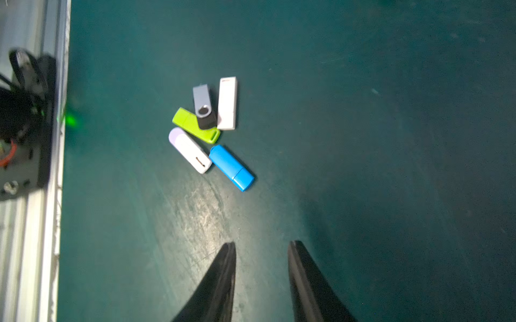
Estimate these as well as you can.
Can you confirm the jaws are lined up with the slim white drive at (181,141) to within 2 in? (yes/no)
No
Would the slim white drive at (181,141) remain out ahead of the end effector after it moves 10 in forward? (yes/no)
No
what correction lines the end effector up with the blue drive at (221,157)? horizontal and vertical
[inches]
1.4 to the left, then 0.2 up
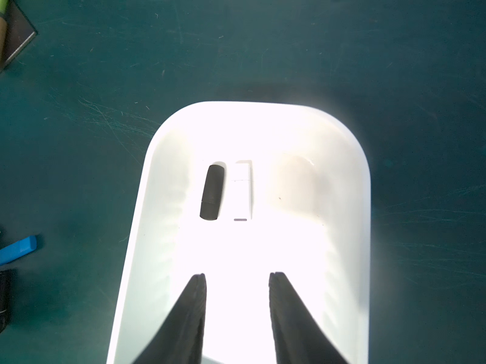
Would the blue drive at (25,245) remain out ahead of the end effector after it moves 8 in forward? (yes/no)
No
